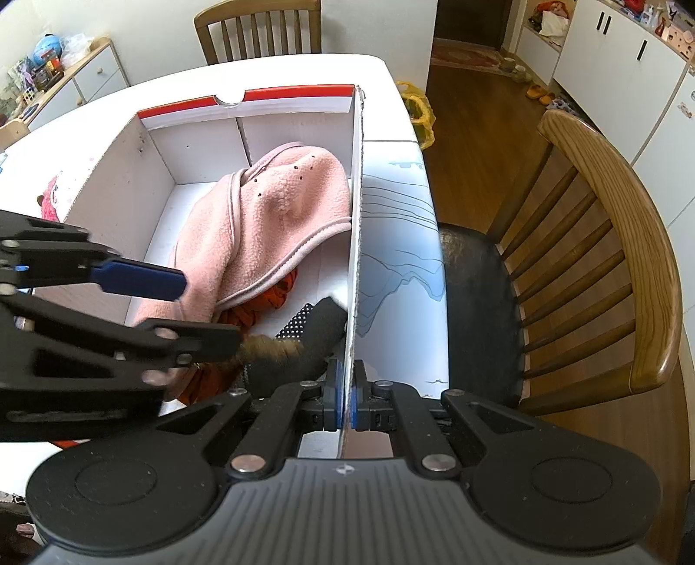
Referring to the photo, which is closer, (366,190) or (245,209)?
(245,209)

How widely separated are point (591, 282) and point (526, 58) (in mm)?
2662

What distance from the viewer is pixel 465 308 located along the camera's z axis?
58.7 centimetres

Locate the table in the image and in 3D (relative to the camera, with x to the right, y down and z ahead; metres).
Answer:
[304, 70], at (-0.064, -0.349, 0.433)

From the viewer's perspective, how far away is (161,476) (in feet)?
0.148

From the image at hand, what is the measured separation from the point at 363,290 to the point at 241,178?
126 mm

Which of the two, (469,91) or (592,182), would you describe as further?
(469,91)

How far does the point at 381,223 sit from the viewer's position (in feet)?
0.931

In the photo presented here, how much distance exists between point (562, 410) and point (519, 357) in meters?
0.167

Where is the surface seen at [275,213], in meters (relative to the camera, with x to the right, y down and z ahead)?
(-0.045, -0.049, 0.207)

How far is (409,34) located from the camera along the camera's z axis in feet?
3.081

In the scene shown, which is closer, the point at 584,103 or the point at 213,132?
the point at 213,132

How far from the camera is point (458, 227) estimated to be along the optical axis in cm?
68.3

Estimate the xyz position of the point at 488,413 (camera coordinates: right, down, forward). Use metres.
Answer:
(0.038, 0.033, 0.076)

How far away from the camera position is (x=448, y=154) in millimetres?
1392

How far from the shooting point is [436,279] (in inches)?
10.07

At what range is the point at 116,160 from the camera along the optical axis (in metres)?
0.213

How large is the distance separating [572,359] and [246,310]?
18.46 inches

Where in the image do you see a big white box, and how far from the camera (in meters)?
(130, 183), 0.239 meters
